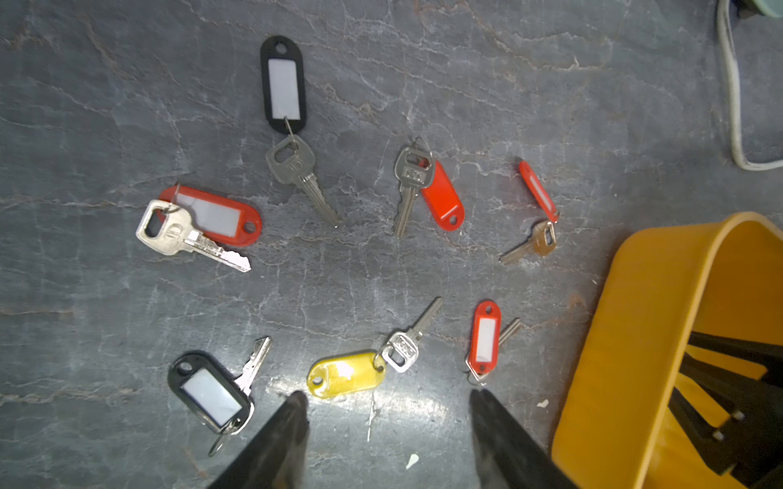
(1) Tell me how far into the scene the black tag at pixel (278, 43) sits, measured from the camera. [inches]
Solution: 5.9in.
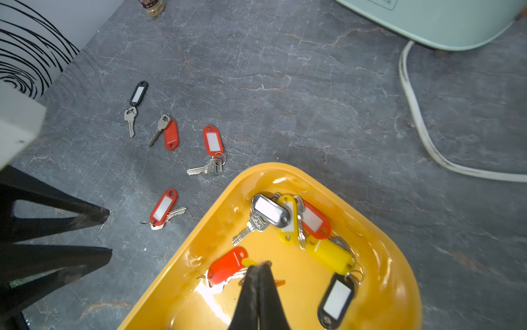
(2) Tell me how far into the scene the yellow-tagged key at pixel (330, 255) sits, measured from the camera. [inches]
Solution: 7.3in.
